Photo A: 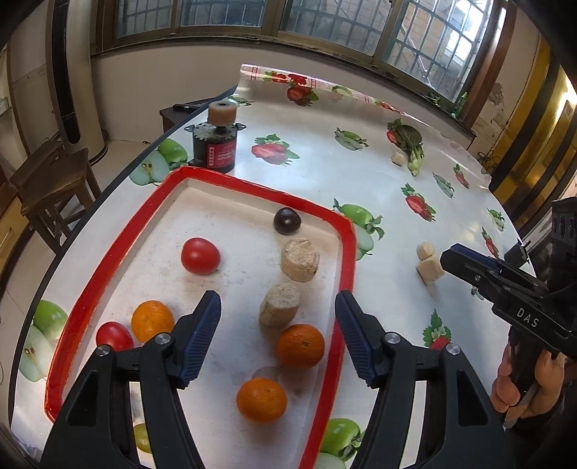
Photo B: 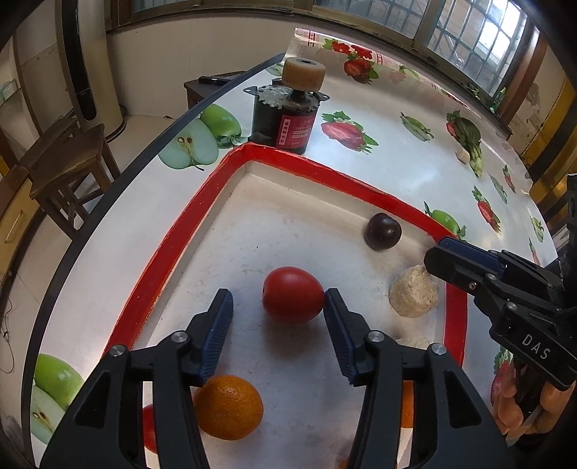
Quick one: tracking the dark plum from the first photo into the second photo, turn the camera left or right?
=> Right.
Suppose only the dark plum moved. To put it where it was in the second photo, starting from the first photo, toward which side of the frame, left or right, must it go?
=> Right.
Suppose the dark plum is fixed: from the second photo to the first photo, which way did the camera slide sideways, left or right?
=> Right.
